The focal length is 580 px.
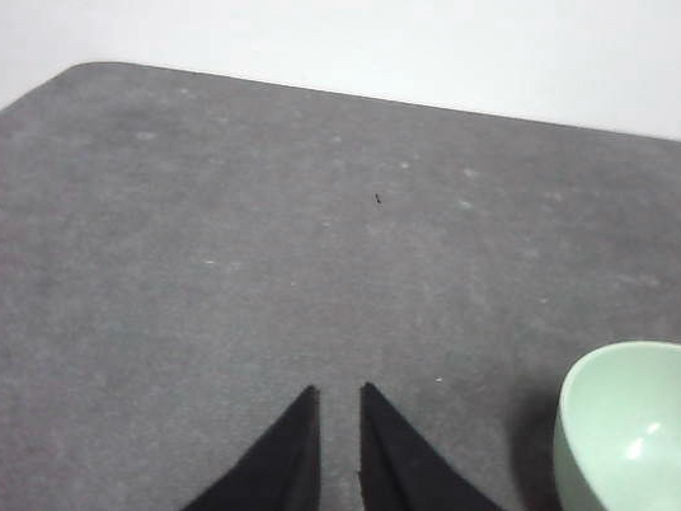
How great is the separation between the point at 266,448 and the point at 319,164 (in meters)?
0.45

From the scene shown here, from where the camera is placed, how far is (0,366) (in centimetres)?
27.4

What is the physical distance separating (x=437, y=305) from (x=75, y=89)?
1.508 feet

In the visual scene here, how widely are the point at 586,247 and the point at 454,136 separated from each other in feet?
0.76

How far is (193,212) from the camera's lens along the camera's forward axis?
16.55 inches

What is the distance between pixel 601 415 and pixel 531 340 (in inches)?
3.48

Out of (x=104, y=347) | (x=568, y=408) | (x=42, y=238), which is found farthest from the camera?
(x=42, y=238)

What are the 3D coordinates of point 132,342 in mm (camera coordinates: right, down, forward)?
(-107, 45, 299)

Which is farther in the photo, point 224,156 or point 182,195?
point 224,156

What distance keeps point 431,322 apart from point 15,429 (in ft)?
0.72

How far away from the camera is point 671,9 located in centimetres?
65.4

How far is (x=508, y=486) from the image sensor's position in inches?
10.08

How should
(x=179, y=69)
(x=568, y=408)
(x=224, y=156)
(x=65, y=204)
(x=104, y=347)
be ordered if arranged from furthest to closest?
(x=179, y=69) > (x=224, y=156) > (x=65, y=204) > (x=104, y=347) > (x=568, y=408)

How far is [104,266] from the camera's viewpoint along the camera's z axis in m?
0.35

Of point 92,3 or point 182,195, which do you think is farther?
point 92,3

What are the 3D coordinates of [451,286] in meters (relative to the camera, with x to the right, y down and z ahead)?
(0.074, 0.021, 0.384)

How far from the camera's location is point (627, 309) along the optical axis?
15.35 inches

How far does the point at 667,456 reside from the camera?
269mm

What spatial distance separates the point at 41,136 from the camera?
0.49m

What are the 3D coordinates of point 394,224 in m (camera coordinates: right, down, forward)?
(0.042, -0.024, 0.447)

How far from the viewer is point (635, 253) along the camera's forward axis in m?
0.46

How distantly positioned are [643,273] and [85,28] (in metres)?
0.64
